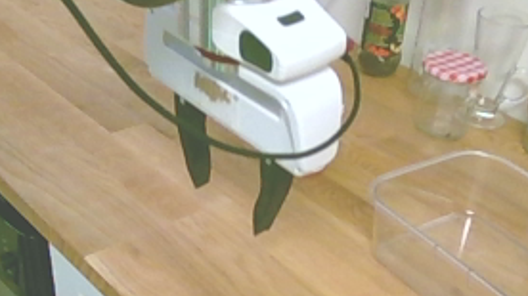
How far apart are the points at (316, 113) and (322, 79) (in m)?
0.025
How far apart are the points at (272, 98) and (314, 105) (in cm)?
3.8
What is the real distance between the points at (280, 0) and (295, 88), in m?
0.064
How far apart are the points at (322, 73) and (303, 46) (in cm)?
3.1
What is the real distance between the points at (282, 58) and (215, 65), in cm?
10.1
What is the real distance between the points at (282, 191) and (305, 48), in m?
0.154
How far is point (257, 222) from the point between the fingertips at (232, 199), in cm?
4.7
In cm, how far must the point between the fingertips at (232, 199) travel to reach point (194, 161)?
4.9
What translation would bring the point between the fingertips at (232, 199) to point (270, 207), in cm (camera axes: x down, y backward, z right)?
1.0, 4.5, 3.7
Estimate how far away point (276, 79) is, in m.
0.526
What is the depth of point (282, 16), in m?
0.525
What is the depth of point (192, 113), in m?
0.651
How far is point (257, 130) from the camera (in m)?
0.582
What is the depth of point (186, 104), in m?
0.651
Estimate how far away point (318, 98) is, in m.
0.536
